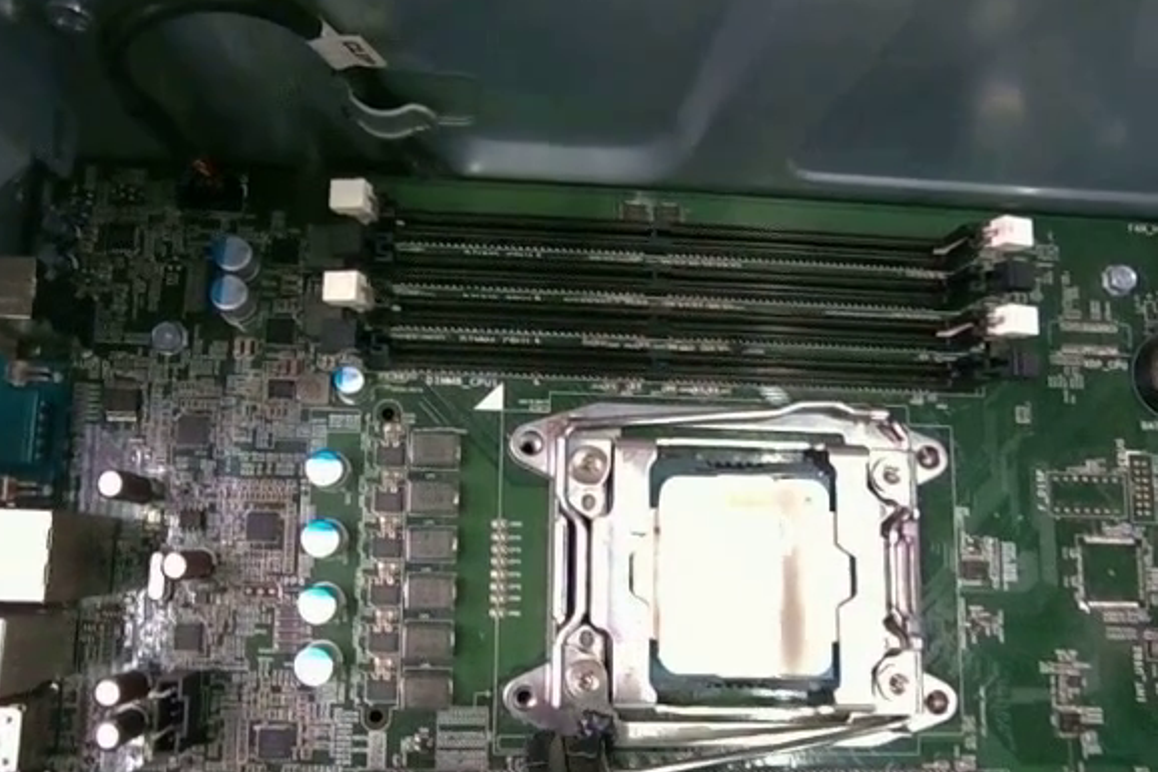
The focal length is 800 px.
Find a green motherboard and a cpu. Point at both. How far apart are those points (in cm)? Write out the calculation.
Green motherboard: at (237, 468), depth ≈ 17.7 cm
Cpu: at (746, 574), depth ≈ 17.4 cm
Offset in the image plane ≈ 11.5 cm
Depth offset = 17.7 − 17.4 = 0.3 cm
Total distance = √(offset in the image plane² + depth offset²) = √(11.5² + 0.3²) = 11.5 cm
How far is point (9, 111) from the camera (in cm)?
12.6
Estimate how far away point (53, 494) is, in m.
0.172
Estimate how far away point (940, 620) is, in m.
0.184
